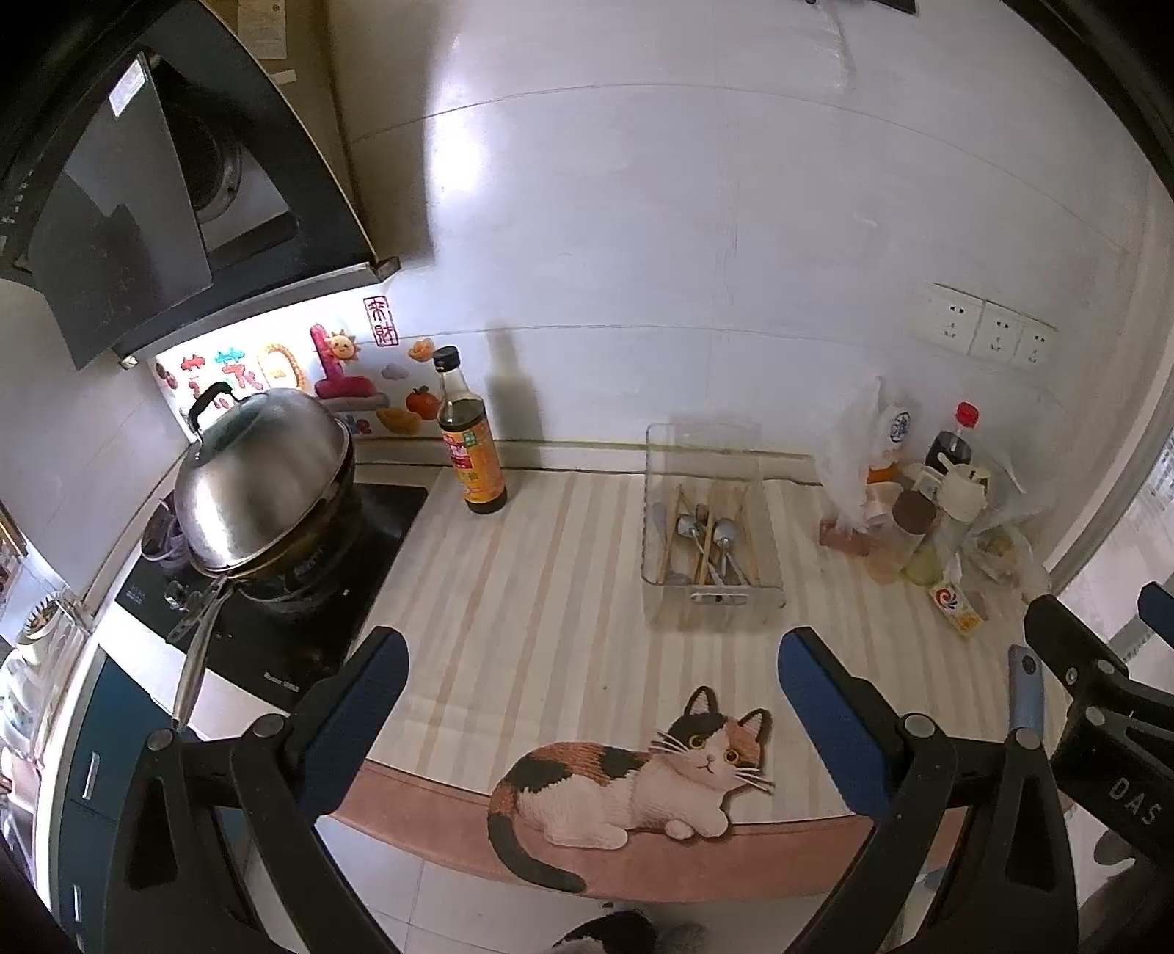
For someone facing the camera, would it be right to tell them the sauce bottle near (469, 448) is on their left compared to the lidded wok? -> Yes.
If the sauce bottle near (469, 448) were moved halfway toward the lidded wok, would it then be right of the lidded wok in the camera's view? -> Yes.
